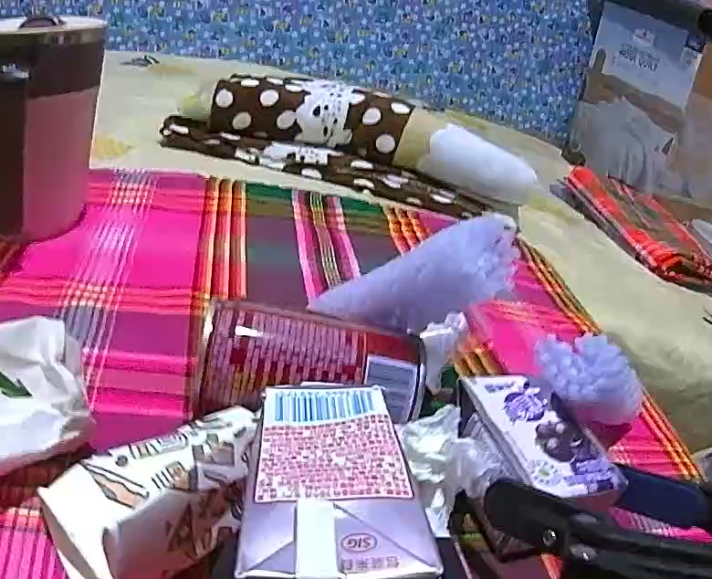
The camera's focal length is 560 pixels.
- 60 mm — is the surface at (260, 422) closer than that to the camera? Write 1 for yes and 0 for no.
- 0
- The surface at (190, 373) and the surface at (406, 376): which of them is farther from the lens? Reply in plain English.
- The surface at (190, 373), I'd say.
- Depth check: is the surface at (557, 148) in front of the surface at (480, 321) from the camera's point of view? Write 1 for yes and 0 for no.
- 0
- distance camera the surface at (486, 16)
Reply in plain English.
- It's about 1336 mm away.
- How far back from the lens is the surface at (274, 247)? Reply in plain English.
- Estimated at 371 mm.
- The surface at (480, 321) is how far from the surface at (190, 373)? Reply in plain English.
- It comes to 194 mm.
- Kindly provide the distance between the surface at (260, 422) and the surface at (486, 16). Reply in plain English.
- That's roughly 1471 mm.
